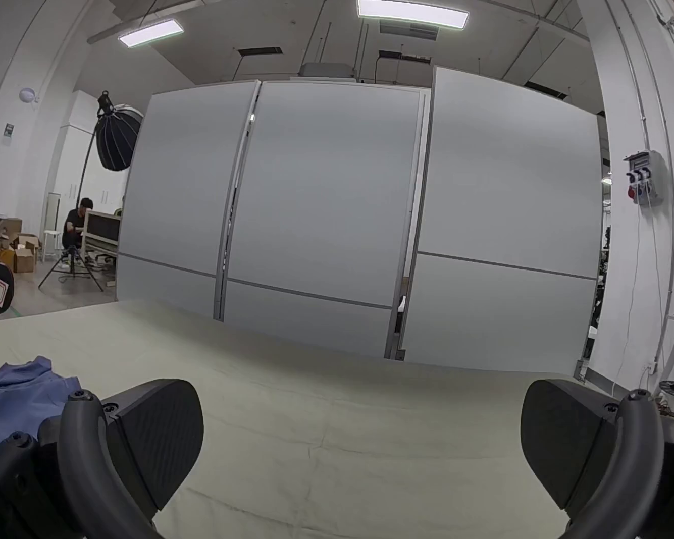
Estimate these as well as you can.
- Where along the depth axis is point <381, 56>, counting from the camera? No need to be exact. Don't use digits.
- five hundred fifty-six centimetres
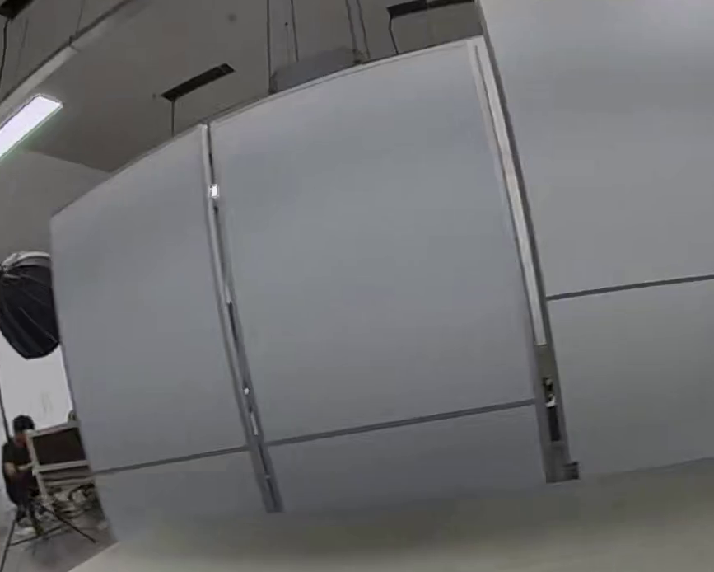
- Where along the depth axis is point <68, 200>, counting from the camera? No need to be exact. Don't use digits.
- seven hundred eighty-eight centimetres
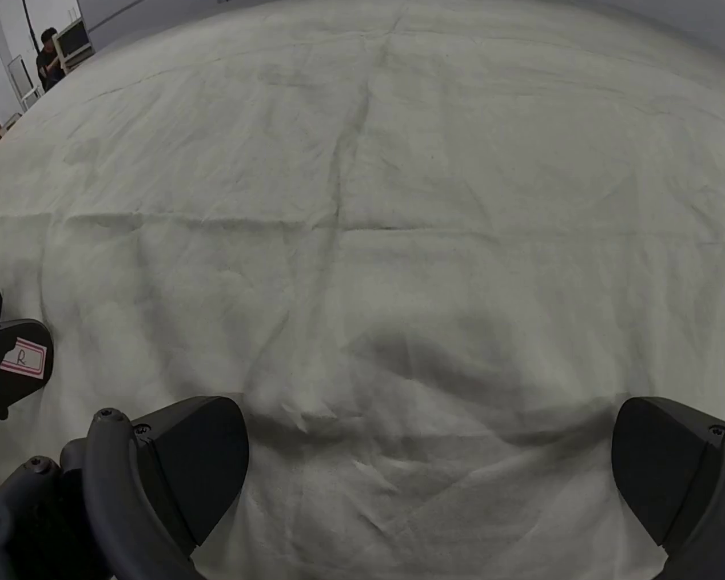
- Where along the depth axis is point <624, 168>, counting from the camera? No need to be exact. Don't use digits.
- eleven centimetres
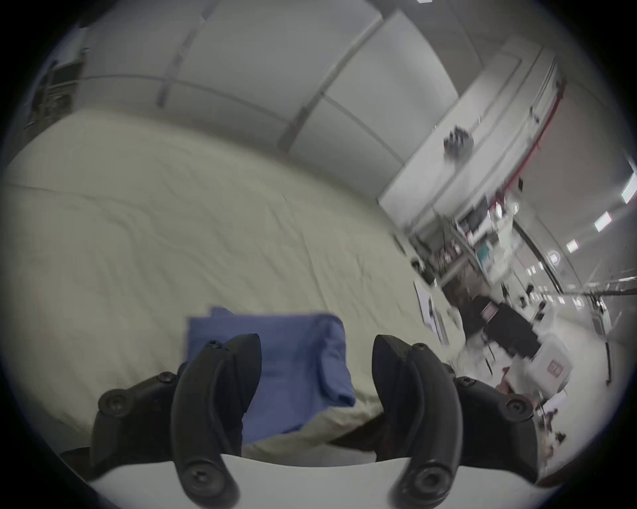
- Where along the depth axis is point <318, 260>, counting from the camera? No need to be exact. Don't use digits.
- forty-five centimetres
